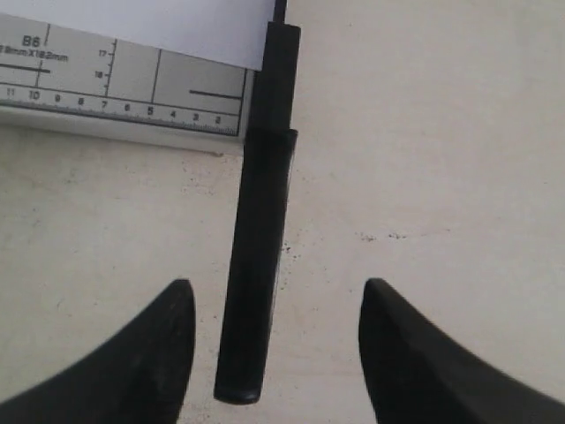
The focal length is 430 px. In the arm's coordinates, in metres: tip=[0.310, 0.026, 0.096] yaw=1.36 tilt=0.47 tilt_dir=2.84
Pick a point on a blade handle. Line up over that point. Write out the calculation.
Blade handle: at (257, 266)
Where the gripper would land: (279, 309)
Offset right in the picture ≈ -0.007 m
Offset up in the picture ≈ 0.013 m
Picture right, in the arm's axes = (cos(yaw), sin(yaw)) = (cos(1.36), sin(1.36)) = (0.209, 0.978)
Picture up, in the arm's axes = (-sin(yaw), cos(yaw)) = (-0.978, 0.209)
Move = offset right · picture right + offset up · picture up = -0.007 · (0.209, 0.978) + 0.013 · (-0.978, 0.209) = (-0.014, -0.004) m
New position = tip + move = (0.310, 0.026) + (-0.014, -0.004) = (0.296, 0.022) m
Distance to move = √((-0.014)² + (-0.004)²) = 0.015 m
Lined up before moving (within 0.02 m)? 0.015 < 0.02, so yes
